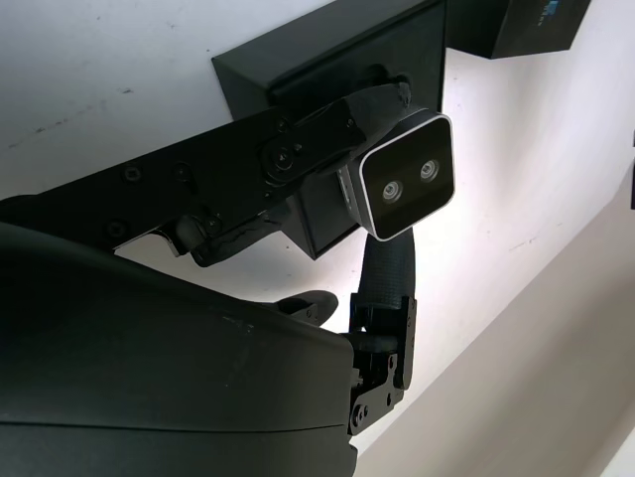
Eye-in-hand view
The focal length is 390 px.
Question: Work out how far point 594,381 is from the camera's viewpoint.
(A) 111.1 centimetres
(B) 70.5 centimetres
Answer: B

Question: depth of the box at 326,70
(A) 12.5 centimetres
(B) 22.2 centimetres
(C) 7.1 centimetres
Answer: A

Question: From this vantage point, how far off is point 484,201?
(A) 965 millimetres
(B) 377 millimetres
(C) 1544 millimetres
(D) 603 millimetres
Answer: B

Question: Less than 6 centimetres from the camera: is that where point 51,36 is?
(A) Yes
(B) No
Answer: B

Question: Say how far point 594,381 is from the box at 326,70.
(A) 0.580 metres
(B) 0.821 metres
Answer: B

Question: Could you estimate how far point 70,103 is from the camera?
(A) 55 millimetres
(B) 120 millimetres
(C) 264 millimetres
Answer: B

